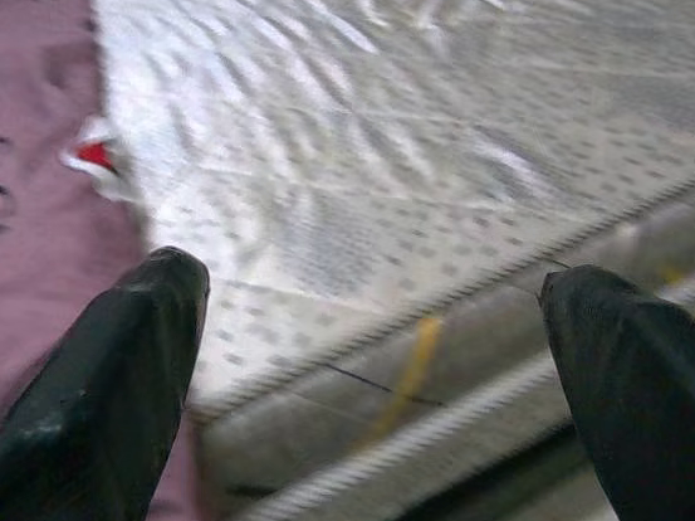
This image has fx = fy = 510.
The direct distance between the surface at [332, 424] and the surface at [211, 83] works out to 36.8 centimetres.
The surface at [92, 196] sits 34.1 centimetres from the camera.
How much farther the surface at [211, 83] is than the surface at [332, 424] from the camera: 22.0 centimetres.
The camera depth at the surface at [145, 351] is 6.9 centimetres.
From the camera's viewpoint, the closer of the surface at [195, 452] and the surface at [218, 228] is the surface at [195, 452].
